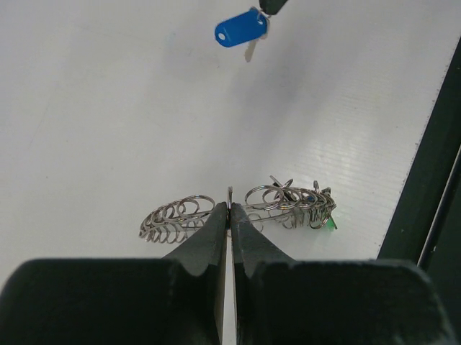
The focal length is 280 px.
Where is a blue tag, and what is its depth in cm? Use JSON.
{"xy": [247, 26], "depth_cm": 23.1}
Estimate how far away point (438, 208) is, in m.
0.251
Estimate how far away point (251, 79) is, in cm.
31.5
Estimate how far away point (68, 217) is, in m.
0.346
